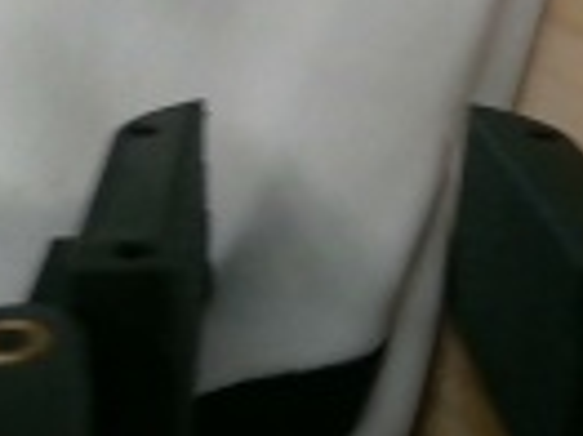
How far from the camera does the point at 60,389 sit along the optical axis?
6.3cm

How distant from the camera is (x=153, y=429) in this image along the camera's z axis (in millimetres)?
74

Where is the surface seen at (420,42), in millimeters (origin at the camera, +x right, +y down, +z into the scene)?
(14, -19, 105)

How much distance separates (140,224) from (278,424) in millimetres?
26

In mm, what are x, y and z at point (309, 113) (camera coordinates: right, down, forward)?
(2, -11, 105)

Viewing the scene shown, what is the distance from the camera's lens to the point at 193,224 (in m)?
0.087

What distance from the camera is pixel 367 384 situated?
3.59 inches

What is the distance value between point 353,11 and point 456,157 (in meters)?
0.024

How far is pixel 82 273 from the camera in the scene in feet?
0.229

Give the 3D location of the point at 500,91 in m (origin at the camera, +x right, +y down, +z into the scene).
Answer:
(0.022, -0.014, 0.103)

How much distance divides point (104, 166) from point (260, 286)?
0.069ft

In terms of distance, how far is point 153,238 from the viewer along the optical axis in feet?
0.240

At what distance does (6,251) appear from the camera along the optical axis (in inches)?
4.17

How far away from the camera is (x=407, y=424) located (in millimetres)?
91

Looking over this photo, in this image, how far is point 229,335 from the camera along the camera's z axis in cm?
9.5
